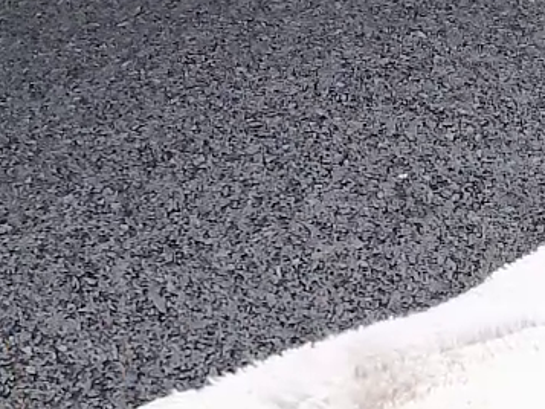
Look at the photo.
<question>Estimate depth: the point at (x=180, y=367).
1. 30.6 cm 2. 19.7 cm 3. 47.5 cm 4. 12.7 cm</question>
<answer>2</answer>
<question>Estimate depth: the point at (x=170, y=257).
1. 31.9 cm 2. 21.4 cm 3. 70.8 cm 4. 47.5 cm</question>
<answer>2</answer>
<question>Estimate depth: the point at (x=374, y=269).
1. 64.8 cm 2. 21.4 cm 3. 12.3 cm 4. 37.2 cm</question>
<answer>2</answer>
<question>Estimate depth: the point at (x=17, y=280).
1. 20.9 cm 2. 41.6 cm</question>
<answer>1</answer>
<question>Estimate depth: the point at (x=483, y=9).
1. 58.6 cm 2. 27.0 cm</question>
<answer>2</answer>
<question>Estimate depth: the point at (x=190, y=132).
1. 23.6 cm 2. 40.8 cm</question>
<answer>1</answer>
